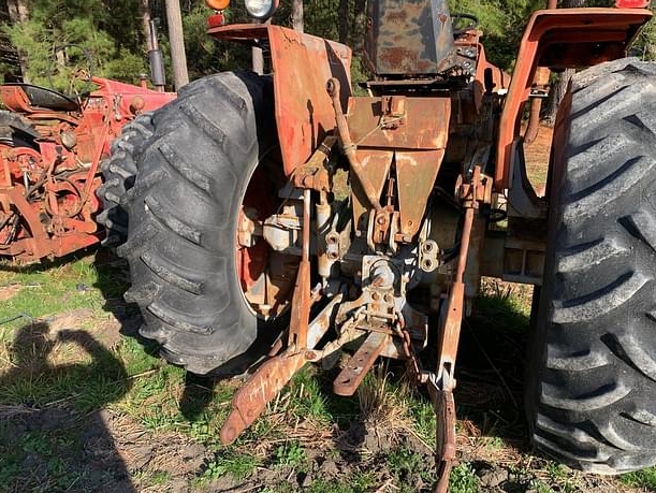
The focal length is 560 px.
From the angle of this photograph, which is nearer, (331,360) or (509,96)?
(509,96)

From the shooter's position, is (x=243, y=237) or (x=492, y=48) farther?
(x=492, y=48)

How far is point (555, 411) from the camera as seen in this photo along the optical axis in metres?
2.05

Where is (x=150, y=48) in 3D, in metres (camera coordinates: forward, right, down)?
(6.49, -2.06, -2.30)

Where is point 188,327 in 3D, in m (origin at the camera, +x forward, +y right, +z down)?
(2.64, -0.66, 0.38)

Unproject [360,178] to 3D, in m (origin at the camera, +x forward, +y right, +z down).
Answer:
(2.47, 0.14, -0.30)

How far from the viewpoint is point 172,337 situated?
2.67 metres

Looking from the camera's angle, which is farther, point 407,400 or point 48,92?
point 48,92

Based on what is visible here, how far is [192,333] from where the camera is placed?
268cm

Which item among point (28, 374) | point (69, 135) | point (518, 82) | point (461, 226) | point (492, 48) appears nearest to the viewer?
point (518, 82)

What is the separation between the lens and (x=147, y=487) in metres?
2.47

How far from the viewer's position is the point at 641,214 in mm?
1751

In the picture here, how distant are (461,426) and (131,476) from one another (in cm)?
159

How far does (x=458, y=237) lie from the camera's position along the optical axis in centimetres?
272

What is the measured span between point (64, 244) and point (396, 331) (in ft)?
11.1

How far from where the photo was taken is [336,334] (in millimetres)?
2700

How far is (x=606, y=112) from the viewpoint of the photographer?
6.41 ft

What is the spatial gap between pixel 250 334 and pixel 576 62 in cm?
251

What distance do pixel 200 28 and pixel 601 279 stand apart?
17.4m

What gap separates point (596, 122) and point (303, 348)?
4.83 feet

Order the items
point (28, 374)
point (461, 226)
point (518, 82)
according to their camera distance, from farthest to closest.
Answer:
point (28, 374) > point (461, 226) > point (518, 82)

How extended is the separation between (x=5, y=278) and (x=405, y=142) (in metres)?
4.11

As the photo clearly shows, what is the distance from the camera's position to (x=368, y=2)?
267 cm
